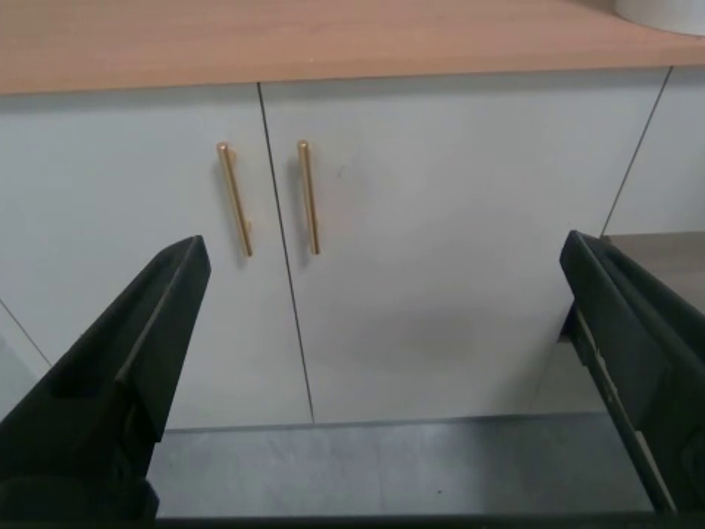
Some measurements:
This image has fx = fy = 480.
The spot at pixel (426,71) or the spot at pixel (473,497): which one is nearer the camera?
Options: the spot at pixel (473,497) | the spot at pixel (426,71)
the spot at pixel (426,71)
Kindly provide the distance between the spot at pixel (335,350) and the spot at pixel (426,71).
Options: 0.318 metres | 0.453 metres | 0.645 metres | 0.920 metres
0.453 metres
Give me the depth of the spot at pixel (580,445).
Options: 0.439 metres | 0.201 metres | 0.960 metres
0.960 metres
